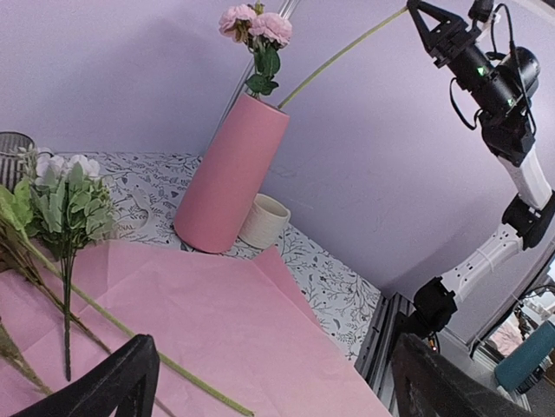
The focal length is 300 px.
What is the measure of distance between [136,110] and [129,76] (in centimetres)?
9.8

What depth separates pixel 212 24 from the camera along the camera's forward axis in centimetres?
65.9

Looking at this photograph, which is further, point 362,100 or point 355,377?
point 362,100

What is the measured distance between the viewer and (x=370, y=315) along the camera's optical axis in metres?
0.594

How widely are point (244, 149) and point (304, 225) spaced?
1.546ft

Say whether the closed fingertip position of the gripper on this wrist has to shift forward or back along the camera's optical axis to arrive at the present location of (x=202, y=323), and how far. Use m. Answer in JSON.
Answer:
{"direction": "forward", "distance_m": 0.272}

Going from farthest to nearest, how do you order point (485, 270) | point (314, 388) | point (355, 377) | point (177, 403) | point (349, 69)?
point (349, 69) > point (485, 270) > point (355, 377) > point (314, 388) > point (177, 403)

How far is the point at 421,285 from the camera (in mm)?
726

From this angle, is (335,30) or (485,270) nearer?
(485,270)

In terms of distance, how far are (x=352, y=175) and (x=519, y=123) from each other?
0.504m

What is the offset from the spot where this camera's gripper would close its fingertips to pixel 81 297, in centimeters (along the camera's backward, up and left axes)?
(-19.8, -6.0, 23.3)

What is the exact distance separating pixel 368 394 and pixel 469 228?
51.1cm

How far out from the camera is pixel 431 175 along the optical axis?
27.03 inches

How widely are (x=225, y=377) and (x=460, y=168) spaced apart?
695mm

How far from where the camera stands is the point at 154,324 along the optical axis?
0.323m

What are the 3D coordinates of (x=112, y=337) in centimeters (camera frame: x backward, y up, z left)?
(-27.4, -14.9, 18.1)

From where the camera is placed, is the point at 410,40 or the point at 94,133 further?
the point at 410,40

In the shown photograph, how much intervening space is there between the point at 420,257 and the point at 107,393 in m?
0.797

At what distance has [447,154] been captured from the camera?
65.9 cm

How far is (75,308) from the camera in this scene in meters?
0.274

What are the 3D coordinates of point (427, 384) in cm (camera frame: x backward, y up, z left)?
(-6.7, -5.2, -4.4)

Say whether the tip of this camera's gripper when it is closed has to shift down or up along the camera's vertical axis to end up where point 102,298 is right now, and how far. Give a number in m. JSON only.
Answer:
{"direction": "down", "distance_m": 0.064}

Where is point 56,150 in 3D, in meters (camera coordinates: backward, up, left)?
(-0.517, 0.116, 0.474)

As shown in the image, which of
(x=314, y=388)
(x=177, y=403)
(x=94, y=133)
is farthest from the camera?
(x=94, y=133)

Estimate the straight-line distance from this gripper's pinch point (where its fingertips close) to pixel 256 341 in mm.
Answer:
325

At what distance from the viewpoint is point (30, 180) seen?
0.951 ft

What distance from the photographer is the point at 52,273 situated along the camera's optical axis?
29.1 cm
